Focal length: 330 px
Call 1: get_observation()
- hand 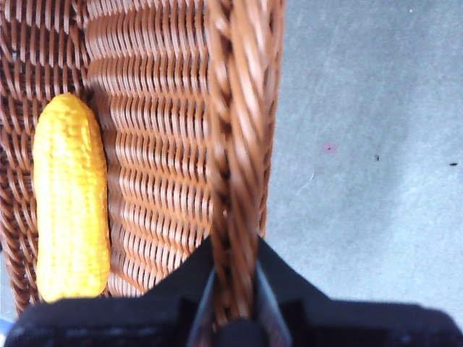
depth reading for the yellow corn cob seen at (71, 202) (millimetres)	191
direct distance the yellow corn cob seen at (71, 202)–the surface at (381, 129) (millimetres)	230
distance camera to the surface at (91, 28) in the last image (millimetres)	203
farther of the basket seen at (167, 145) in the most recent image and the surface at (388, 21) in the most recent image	surface at (388, 21) in the most recent image
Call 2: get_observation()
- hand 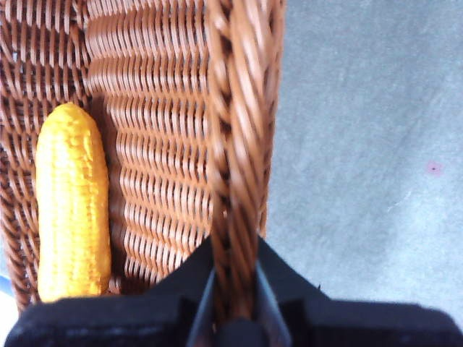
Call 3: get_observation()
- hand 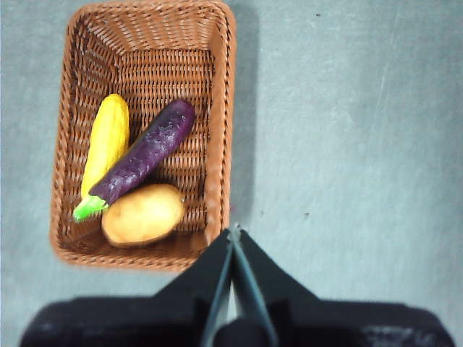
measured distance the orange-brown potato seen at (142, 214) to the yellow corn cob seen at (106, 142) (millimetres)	95
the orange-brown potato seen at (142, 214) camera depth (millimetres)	328
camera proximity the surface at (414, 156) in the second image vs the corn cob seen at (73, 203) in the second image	corn cob seen at (73, 203) in the second image
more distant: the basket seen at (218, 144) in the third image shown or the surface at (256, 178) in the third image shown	surface at (256, 178) in the third image shown
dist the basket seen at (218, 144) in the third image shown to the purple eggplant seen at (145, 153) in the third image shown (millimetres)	77
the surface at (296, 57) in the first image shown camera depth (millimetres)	275
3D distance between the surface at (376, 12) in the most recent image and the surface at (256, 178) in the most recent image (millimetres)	251
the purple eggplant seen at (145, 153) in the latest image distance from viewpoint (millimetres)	344
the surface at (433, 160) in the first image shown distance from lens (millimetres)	253
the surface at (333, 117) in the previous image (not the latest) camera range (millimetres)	273
